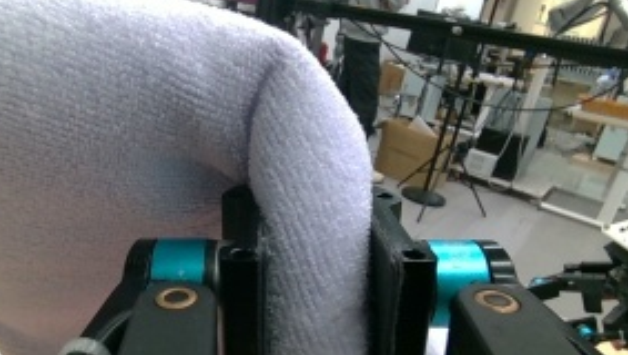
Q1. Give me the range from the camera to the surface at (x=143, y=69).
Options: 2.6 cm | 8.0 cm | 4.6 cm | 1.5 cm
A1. 8.0 cm

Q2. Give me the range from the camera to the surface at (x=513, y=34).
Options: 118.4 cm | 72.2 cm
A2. 118.4 cm

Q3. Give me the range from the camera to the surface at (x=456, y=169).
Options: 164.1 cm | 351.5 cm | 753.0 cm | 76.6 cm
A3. 351.5 cm

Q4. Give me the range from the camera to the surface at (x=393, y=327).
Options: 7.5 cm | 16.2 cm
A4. 7.5 cm

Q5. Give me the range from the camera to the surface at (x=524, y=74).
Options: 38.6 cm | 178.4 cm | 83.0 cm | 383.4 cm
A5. 383.4 cm

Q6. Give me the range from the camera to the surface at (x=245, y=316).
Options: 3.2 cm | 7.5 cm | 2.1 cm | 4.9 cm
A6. 7.5 cm

